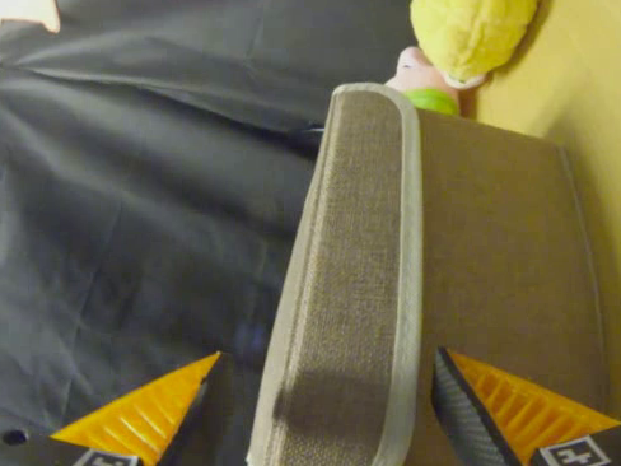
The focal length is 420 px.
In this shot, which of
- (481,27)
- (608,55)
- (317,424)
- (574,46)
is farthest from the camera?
(481,27)

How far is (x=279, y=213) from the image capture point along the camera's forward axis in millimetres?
915

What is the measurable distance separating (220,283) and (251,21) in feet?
2.050

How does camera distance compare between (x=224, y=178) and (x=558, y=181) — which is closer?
(x=558, y=181)

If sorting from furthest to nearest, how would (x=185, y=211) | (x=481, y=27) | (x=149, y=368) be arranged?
(x=185, y=211) → (x=149, y=368) → (x=481, y=27)

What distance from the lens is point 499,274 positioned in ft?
0.652

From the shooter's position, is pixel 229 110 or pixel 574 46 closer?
pixel 574 46

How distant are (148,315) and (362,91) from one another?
30.58 inches

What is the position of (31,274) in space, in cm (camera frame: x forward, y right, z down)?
(83.4, -66.6, 12.9)

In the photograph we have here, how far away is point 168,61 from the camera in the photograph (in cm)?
88.3

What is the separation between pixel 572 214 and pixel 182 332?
77.2cm

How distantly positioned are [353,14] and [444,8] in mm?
439

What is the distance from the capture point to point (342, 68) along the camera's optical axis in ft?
2.629

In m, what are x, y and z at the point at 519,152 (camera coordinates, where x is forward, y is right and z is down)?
(0.247, 0.138, -0.059)

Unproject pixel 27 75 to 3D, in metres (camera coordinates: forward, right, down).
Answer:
(1.008, -0.910, -0.537)

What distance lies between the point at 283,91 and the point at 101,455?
0.926 metres

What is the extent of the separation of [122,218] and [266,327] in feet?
1.406

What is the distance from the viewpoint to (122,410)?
104 millimetres

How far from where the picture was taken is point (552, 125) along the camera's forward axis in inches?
10.92

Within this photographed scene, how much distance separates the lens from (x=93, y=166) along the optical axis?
927 mm

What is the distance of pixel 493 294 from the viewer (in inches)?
7.58

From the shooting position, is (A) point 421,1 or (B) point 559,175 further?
(A) point 421,1

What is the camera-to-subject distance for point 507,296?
0.635 feet
